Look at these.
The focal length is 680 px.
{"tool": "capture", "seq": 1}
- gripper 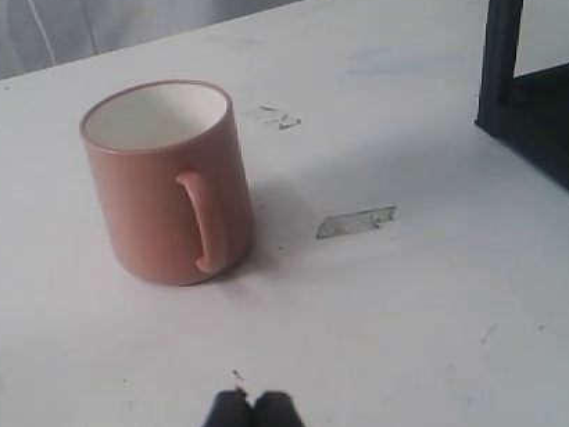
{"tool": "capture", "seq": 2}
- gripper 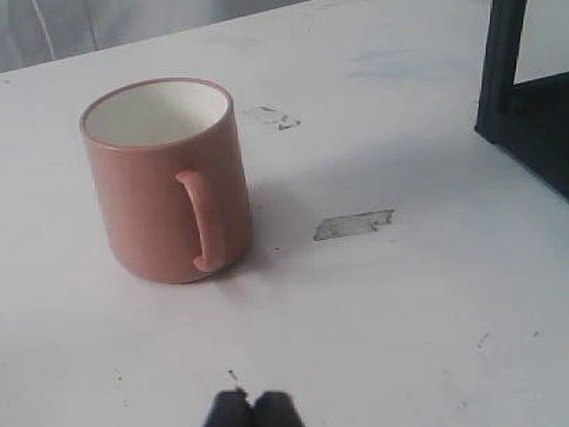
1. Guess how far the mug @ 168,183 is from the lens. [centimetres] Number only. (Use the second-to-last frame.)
33.5
